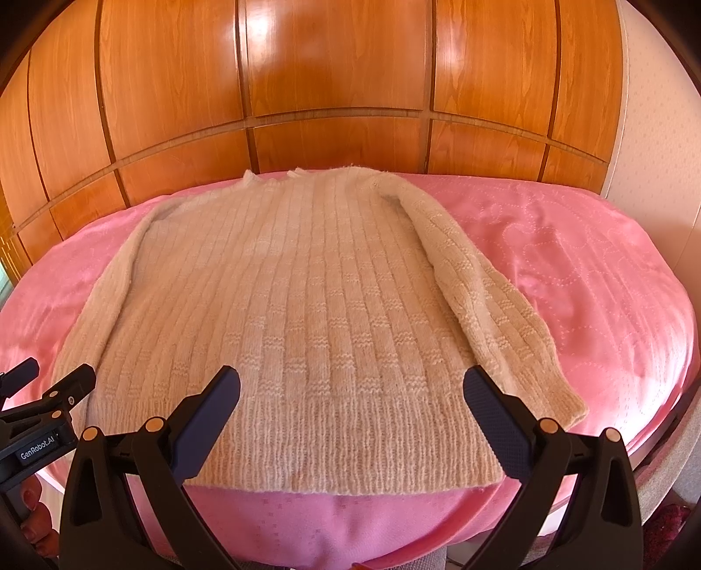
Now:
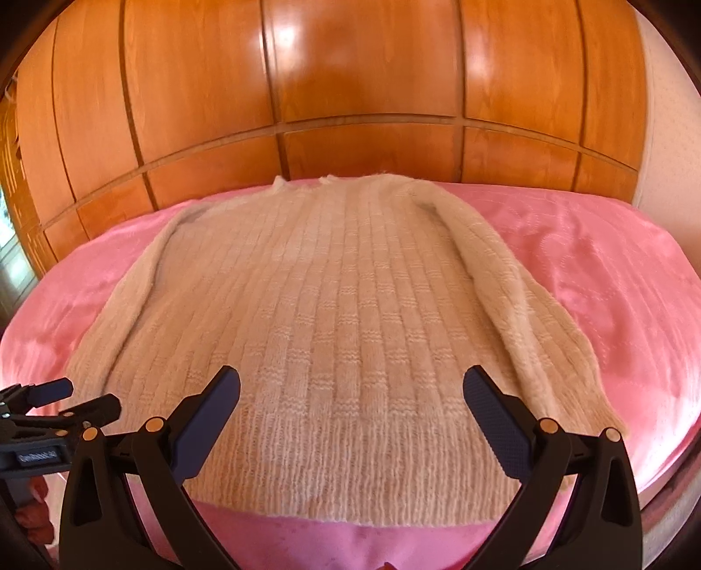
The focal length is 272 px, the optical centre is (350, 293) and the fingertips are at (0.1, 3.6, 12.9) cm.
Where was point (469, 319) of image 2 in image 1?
[429, 305]
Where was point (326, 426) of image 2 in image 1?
[302, 405]
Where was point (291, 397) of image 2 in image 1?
[268, 380]
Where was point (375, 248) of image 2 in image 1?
[341, 240]
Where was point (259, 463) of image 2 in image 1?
[244, 442]
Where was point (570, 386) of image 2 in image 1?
[527, 365]
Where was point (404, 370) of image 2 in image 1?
[369, 352]
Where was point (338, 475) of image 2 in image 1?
[315, 450]
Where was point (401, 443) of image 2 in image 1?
[370, 417]
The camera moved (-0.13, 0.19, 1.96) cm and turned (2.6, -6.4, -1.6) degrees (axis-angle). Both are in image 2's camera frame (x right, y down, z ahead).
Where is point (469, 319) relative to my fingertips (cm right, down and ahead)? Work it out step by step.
Same point in image 1: (429, 305)
Lens distortion: small
With the camera's turn undone = (429, 305) rotated by (-2.6, 6.4, 1.6) degrees = (463, 321)
Shift in x = 463 - 469 = -6 px, too small to triangulate
Depth by eye ≈ 20.8 cm
Right of the camera ≈ 9.8 cm
Down from the camera ≈ 2.2 cm
Offset = (right, down, depth) - fingertips = (9.8, 2.2, 20.8) - (0.1, 3.6, 12.9) = (9.7, -1.4, 7.9) cm
If I closed now, would that point be between the fingertips? no
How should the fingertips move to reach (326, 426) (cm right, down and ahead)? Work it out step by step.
Same point in image 1: (302, 405)
Lens distortion: small
With the camera's turn undone = (302, 405) rotated by (-2.6, 6.4, 1.6) degrees = (329, 417)
Shift in y = 417 - 426 = -9 px, too small to triangulate
Depth by eye ≈ 15.7 cm
Right of the camera ≈ -1.5 cm
Down from the camera ≈ 8.4 cm
Offset = (right, down, depth) - fingertips = (-1.5, 8.4, 15.7) - (0.1, 3.6, 12.9) = (-1.6, 4.8, 2.8) cm
If I closed now, would that point be between the fingertips? no
